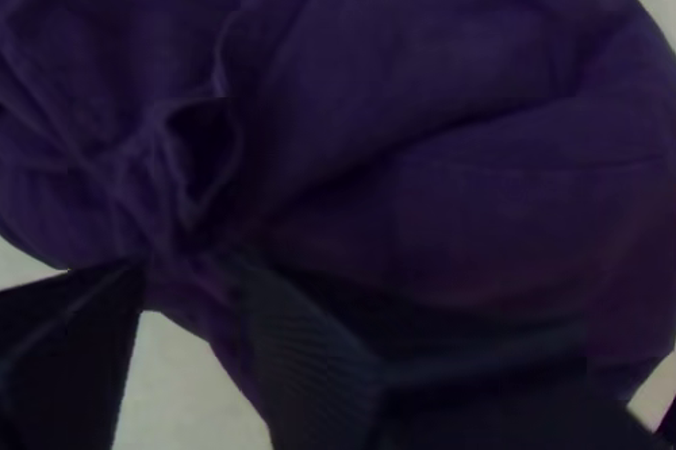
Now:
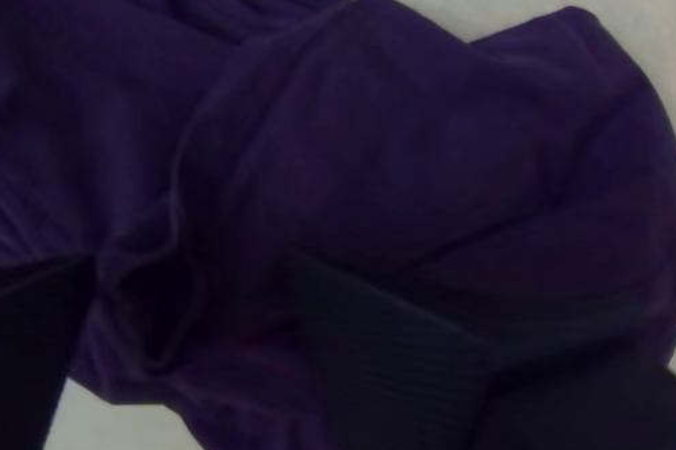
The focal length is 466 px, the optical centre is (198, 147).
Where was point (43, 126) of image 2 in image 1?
[90, 40]
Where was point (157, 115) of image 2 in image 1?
[195, 31]
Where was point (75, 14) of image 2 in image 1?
out of view
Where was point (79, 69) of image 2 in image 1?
out of view
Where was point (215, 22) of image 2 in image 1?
out of view
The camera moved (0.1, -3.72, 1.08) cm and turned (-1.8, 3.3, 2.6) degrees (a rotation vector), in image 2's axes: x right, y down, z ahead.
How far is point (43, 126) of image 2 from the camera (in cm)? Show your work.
Same point in image 1: (90, 40)
Lens distortion: small
Without the rotation = (90, 40) rotated by (1.8, -3.3, -2.6) degrees = (55, 28)
Shift in y = 28 - 126 = -98 px
Pixels from centre = 28 - 147 = -119 px
Depth = (focal length · move down - pixels from centre · move ahead) / shift = (466 · (-3.72) - (-119) · 1.08) / (-98) = (-1733.52 - (-128.52)) / (-98) = -1605 / (-98) = 16.4 cm
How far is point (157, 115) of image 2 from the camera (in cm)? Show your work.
Same point in image 1: (195, 31)
Lens distortion: small
Without the rotation = (195, 31) rotated by (1.8, -3.3, -2.6) degrees = (162, 16)
Shift in y = 16 - 115 = -99 px
Pixels from centre = 16 - 147 = -131 px
Depth = (focal length · move down - pixels from centre · move ahead) / shift = (466 · (-3.72) - (-131) · 1.08) / (-99) = (-1733.52 - (-141.48)) / (-99) = -1592.04 / (-99) = 16.1 cm
